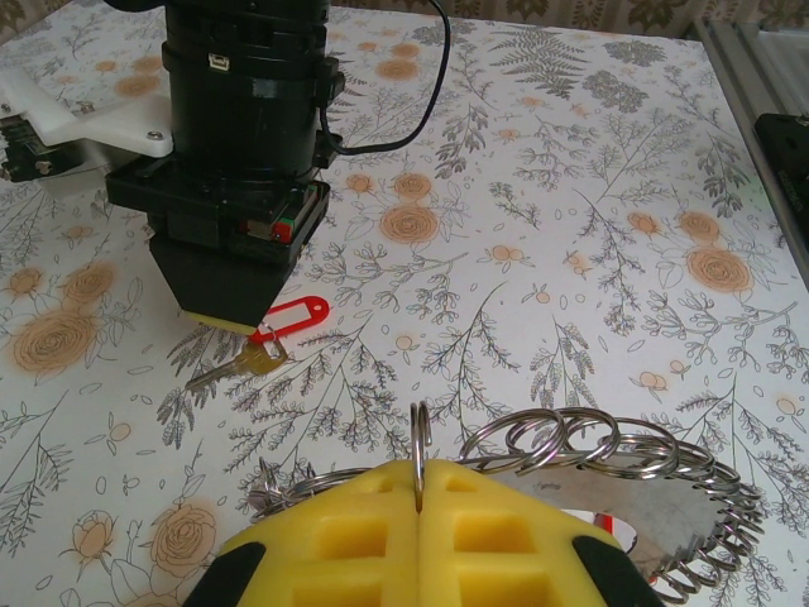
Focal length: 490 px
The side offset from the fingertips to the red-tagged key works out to 62 millimeters to the left.
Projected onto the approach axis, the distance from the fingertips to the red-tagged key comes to 185 millimeters.
